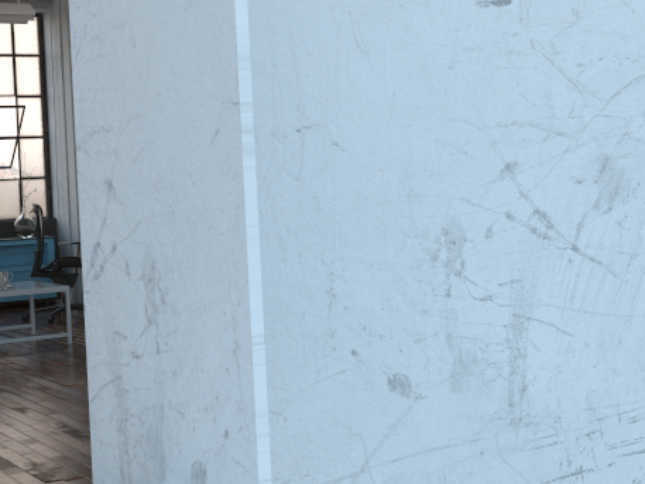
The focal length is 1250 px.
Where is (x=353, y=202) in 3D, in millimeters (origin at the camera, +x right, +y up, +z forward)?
(33, 43, 1339)

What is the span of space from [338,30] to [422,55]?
110 millimetres

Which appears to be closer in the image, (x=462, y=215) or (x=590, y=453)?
(x=462, y=215)

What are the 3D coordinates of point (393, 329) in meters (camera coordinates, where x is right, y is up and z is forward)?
(0.08, -0.09, 1.37)

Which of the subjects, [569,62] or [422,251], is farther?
[569,62]

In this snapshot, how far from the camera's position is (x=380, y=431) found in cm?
136

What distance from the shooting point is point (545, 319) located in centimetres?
147

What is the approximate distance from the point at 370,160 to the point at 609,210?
347 mm

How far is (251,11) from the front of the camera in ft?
4.18

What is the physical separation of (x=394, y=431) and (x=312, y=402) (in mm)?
109

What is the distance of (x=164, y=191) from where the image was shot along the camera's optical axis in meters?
1.01

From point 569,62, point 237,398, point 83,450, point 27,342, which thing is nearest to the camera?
point 237,398

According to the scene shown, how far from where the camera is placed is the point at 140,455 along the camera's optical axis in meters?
1.10

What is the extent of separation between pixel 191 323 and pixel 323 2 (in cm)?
47

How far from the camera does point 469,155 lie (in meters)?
1.41

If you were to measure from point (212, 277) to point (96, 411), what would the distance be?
308mm

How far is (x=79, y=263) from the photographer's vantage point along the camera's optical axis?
1153 cm

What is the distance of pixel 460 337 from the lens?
4.63ft

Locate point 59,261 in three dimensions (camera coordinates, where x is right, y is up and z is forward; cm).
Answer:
(-239, -18, 1150)

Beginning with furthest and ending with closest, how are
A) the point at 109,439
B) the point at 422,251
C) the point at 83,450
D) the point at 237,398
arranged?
the point at 83,450 → the point at 422,251 → the point at 109,439 → the point at 237,398

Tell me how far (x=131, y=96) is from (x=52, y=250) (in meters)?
12.4

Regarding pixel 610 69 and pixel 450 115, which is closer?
pixel 450 115

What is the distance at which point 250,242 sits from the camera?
2.92 ft
